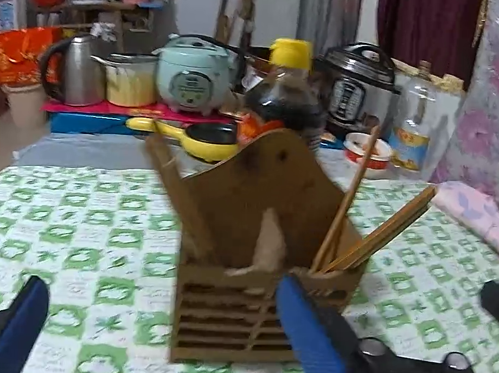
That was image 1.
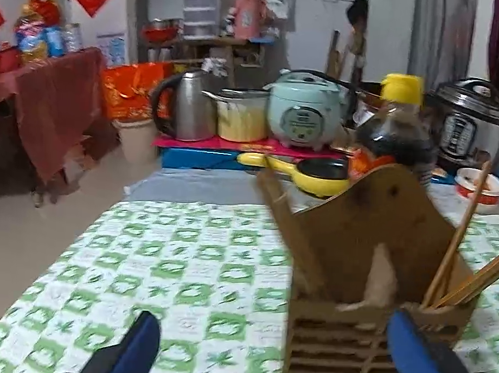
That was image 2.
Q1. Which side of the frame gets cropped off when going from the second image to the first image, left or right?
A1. left

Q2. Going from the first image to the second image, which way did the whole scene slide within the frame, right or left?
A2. right

